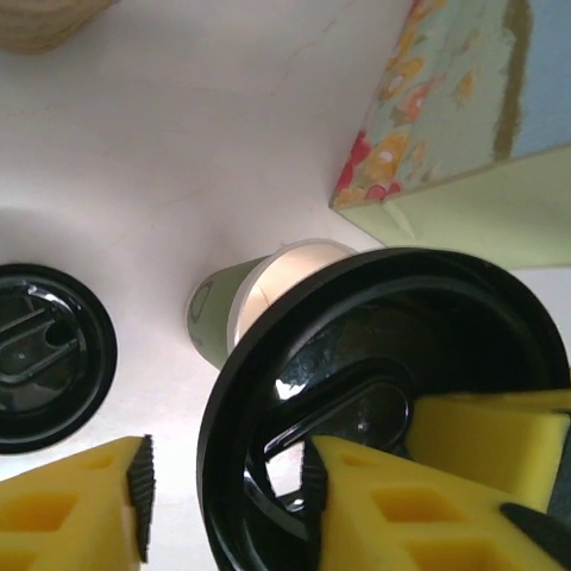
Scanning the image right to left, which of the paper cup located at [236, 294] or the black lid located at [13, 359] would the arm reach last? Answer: The black lid.
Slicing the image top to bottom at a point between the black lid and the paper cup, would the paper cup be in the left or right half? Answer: Right.
